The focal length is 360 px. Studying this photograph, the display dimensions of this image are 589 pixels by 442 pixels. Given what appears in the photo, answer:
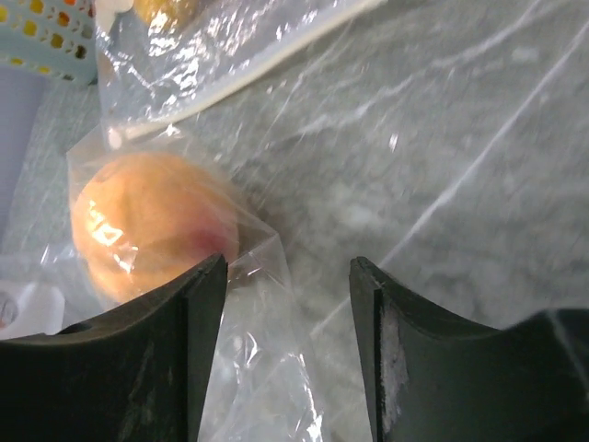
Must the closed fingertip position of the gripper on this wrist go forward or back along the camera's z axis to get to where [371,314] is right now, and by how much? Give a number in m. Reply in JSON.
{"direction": "back", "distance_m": 0.045}

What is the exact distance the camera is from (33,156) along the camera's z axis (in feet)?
1.858

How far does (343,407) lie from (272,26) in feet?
0.630

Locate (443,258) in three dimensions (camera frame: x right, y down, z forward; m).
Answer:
(0.052, 0.015, 0.133)

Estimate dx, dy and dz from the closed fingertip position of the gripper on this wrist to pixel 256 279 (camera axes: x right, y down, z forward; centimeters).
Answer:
(-2.1, 1.6, 4.5)

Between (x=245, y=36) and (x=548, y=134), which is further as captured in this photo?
(x=245, y=36)

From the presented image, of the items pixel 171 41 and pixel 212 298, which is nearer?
pixel 212 298

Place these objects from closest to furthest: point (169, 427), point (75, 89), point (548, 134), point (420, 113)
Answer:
point (169, 427)
point (548, 134)
point (420, 113)
point (75, 89)

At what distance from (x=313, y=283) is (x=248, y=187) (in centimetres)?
7.3

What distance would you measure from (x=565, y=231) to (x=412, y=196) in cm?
5.2

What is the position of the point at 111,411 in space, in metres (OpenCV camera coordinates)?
(-0.034, 0.034, 0.063)

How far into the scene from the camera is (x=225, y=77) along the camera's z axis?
9.06 inches

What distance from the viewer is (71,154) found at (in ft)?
1.376

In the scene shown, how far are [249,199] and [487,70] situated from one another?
13.2 cm

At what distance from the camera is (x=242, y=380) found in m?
0.188

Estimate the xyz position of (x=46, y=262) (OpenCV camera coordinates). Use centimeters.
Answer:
(-31.1, 5.4, 43.7)

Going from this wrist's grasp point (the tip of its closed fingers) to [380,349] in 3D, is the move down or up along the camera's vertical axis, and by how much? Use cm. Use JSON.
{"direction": "down", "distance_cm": 1.8}

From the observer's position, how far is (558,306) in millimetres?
108

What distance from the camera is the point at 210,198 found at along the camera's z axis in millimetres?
170

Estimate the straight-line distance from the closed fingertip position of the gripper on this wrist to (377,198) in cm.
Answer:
4.4

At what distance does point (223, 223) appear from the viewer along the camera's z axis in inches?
6.71

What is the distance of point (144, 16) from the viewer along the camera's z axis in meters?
0.258

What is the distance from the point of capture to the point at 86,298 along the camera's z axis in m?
0.340

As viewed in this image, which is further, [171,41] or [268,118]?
[171,41]

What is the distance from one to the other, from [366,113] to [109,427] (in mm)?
147

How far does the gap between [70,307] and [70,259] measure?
0.054 meters

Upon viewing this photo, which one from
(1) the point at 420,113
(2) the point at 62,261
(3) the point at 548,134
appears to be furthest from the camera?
(2) the point at 62,261
